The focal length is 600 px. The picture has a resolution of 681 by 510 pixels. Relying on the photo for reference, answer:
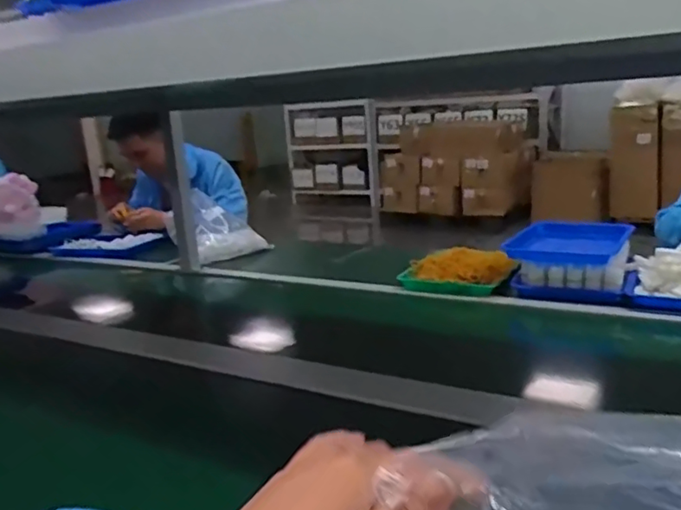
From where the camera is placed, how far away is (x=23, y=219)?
7.759 ft

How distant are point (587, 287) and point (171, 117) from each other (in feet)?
3.639

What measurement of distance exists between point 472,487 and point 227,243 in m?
1.556

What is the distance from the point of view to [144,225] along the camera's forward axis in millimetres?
1995

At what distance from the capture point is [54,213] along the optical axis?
97.81 inches

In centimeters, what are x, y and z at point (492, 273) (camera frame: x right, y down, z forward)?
(34.0, 4.1, 130.7)

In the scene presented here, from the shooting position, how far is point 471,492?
23.1 centimetres

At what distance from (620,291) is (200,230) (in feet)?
3.838

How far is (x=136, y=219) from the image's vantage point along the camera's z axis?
2.091 meters

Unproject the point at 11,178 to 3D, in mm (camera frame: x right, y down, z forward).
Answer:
(-1091, -255, 2075)

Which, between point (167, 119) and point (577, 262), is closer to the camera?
point (577, 262)

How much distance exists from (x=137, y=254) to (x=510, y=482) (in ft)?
6.184

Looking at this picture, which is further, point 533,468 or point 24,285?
point 24,285

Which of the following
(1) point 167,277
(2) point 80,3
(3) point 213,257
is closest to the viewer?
(2) point 80,3

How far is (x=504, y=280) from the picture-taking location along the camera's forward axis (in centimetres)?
130.9

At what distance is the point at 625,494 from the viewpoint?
0.726 ft

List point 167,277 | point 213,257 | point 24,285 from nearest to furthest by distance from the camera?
point 24,285 < point 213,257 < point 167,277

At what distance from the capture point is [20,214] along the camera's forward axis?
7.582ft

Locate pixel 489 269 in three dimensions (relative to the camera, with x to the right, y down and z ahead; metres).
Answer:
(0.331, 0.032, 1.304)

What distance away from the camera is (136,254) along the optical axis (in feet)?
6.455

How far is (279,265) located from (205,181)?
19.32 inches

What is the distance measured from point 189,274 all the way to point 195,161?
1.998 ft

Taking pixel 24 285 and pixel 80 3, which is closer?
pixel 80 3
